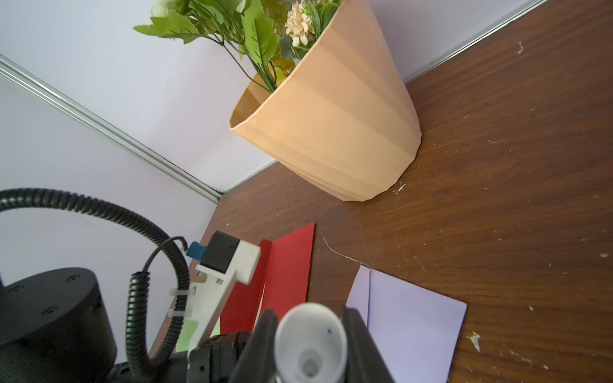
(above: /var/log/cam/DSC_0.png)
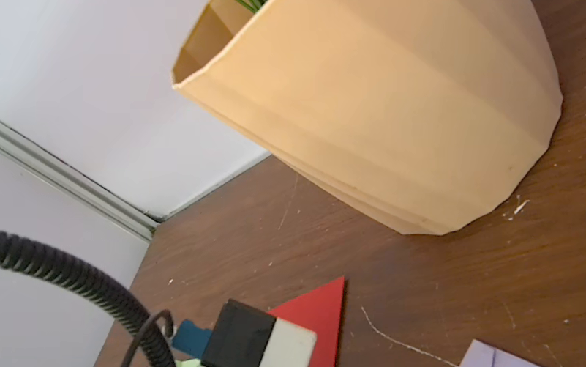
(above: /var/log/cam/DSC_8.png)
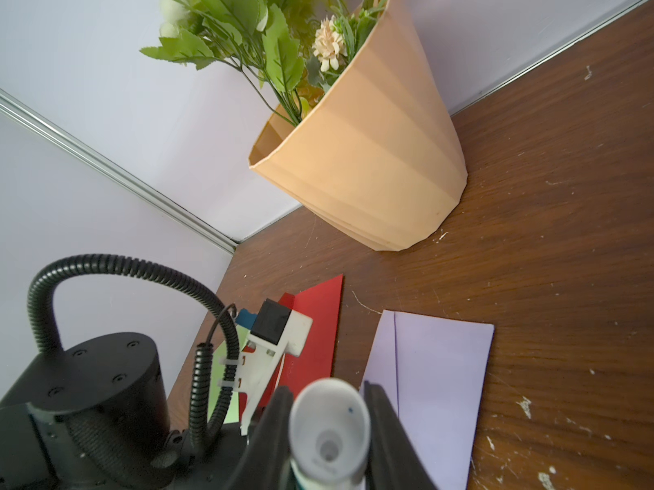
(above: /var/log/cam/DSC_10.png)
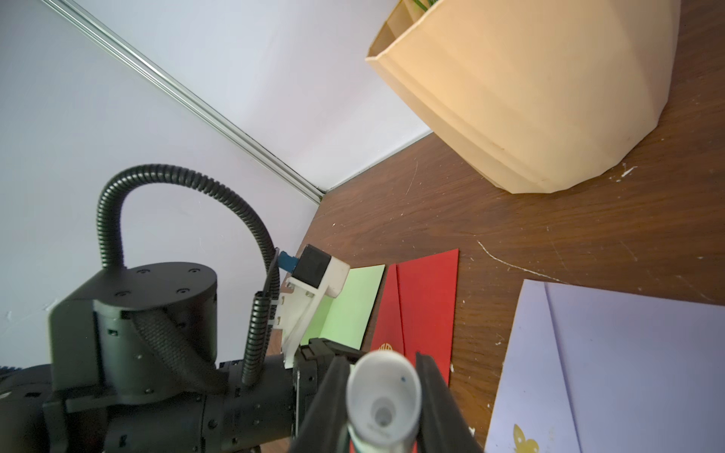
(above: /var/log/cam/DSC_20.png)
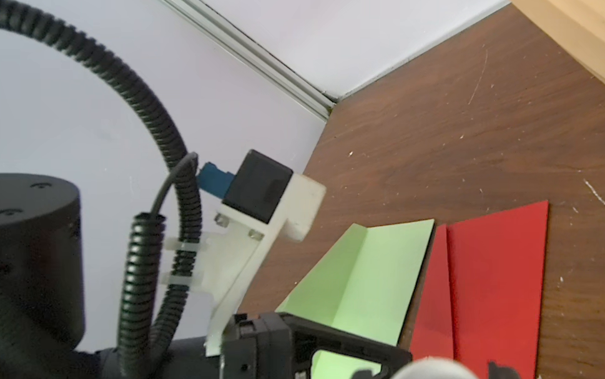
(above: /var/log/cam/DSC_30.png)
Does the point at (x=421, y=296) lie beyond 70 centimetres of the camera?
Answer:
No
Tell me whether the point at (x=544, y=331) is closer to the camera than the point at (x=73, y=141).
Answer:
Yes
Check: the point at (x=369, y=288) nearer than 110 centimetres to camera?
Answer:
Yes
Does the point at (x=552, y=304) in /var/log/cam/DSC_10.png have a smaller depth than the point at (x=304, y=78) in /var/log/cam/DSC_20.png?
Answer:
Yes
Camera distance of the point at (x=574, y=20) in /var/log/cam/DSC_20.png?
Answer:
13.7 centimetres
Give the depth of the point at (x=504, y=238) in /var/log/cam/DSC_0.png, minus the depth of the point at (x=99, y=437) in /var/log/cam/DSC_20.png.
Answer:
7.2 centimetres
